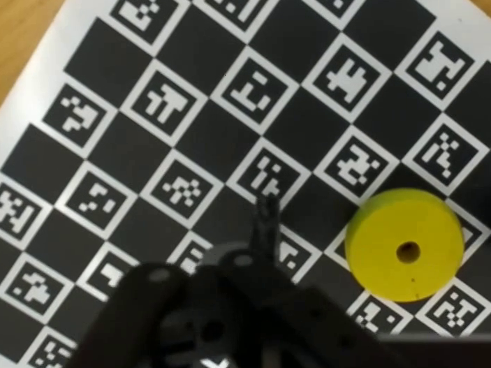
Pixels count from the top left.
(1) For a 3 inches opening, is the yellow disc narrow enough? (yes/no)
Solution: yes
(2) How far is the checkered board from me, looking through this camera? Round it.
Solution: approx. 6 inches
